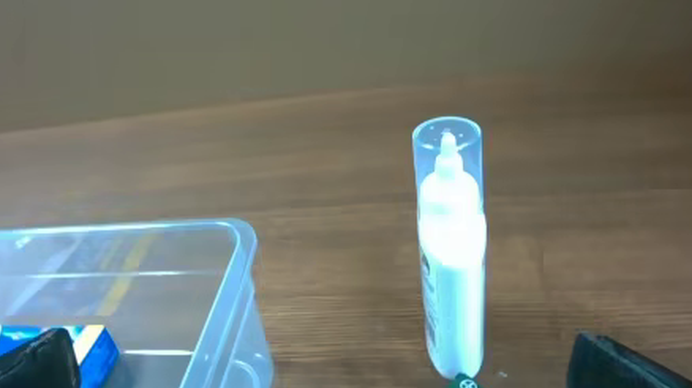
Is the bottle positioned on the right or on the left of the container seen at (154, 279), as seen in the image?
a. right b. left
a
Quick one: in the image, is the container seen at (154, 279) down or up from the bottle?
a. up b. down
b
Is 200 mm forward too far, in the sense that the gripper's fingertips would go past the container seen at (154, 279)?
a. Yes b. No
a
